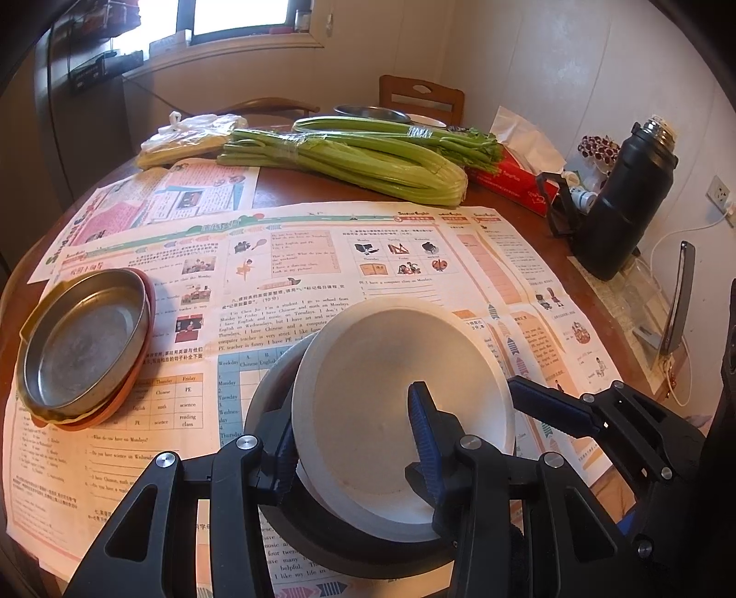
<question>I'd like to know how much farther the point at column 498, row 98 is than the point at column 406, row 293 from where the camera is. Answer in a sentence.</question>
<answer>The offset in depth of the point at column 498, row 98 relative to the point at column 406, row 293 is 55.2 cm.</answer>
<question>distance the point at column 558, row 187 and the point at column 365, row 154
Answer in a sentence.</question>
<answer>The distance of the point at column 558, row 187 from the point at column 365, row 154 is about 33.6 cm.</answer>
<question>Depth reading at the point at column 365, row 154? Answer in a sentence.</question>
<answer>The point at column 365, row 154 appears at a camera distance of 34.5 cm.</answer>
<question>In this picture, how far from the camera is the point at column 394, row 179? Answer in a sentence.</question>
<answer>The point at column 394, row 179 lies at roughly 33.7 cm from the camera.</answer>
<question>How far does the point at column 306, row 156 lie from the point of view of this shot? Answer in a sentence.</question>
<answer>Along the camera's viewing axis, the point at column 306, row 156 is 35.5 cm out.</answer>
<question>Let me check the distance from the point at column 306, row 156 to the point at column 498, row 98. Answer in a sentence.</question>
<answer>The distance separating the point at column 306, row 156 and the point at column 498, row 98 is roughly 100.4 cm.</answer>
<question>Given the point at column 558, row 187 and the point at column 538, row 317, return the one farther from the camera. Answer in a sentence.</question>
<answer>Looking at the point at column 558, row 187 and the point at column 538, row 317, the one further back is the point at column 558, row 187.</answer>
<question>Could you work out the distance between the point at column 538, row 317 and the point at column 394, row 179? Answer in a sentence.</question>
<answer>In the real scene, the point at column 538, row 317 and the point at column 394, row 179 are separated by 24.2 cm, point to point.</answer>
